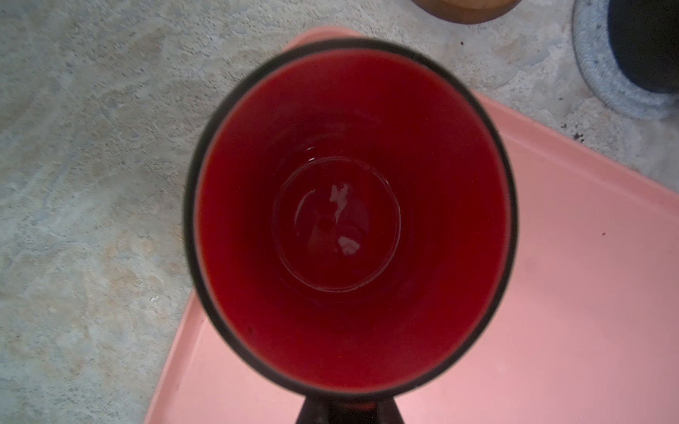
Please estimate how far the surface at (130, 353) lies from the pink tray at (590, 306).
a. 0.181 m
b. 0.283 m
b.
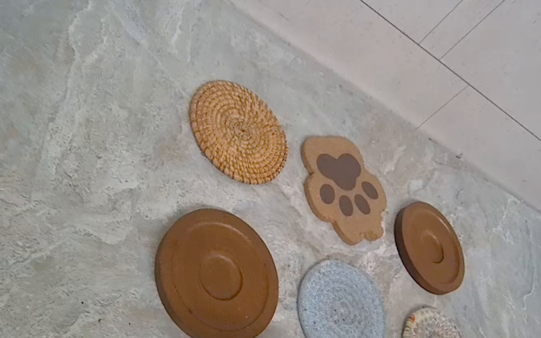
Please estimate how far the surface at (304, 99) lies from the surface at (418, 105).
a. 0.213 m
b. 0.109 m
a.
